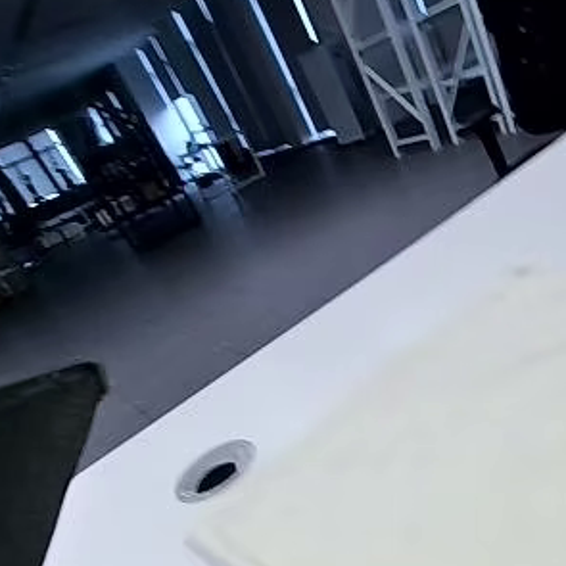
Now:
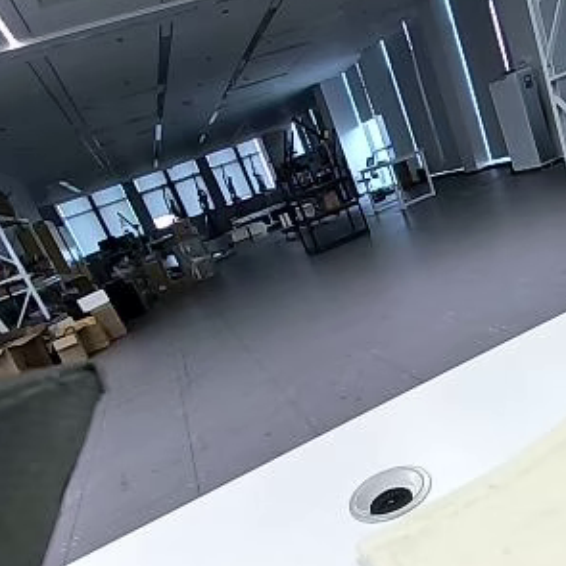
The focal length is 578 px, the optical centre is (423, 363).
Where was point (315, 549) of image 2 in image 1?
[144, 537]
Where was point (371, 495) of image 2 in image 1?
[197, 476]
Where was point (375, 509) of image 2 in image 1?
[201, 488]
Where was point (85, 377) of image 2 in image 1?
on the gripper
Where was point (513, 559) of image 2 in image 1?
[330, 498]
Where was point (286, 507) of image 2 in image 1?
[112, 506]
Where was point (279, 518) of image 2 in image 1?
[105, 518]
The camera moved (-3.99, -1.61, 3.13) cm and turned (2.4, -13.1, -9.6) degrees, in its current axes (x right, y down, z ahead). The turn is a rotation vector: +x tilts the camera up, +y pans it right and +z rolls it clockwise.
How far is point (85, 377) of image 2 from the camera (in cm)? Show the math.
In image 1: it moves with the camera, so can't triangulate
Depth by eye ≈ 8.9 cm
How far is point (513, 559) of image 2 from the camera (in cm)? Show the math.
In image 1: (330, 498)
Lens distortion: small
Without the rotation = (330, 498) rotated by (-2.4, 13.1, 9.6) degrees = (439, 515)
Disparity in x = 439 - 513 = -74 px
Pixels from centre = 439 - 423 = 16 px
Depth = (focal length * move right - pixels from centre * move ahead) / disparity = (578 * (-3.99) - 16 * 3.13) / (-74) = (-2306.22 - 50.08) / (-74) = -2356.3 / (-74) = 31.8 cm
